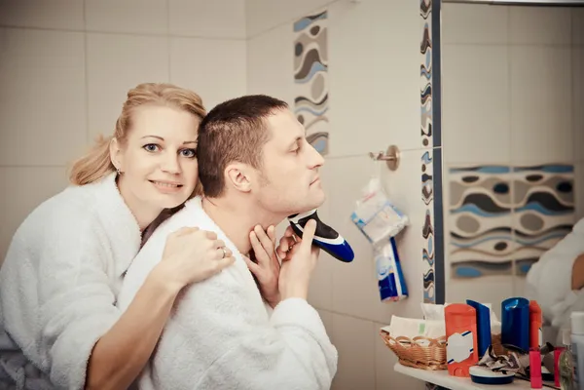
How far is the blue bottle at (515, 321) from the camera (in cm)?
154.4
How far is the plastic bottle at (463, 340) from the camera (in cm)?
153.9
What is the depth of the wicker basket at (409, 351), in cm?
159.6
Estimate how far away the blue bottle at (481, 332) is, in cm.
156.7
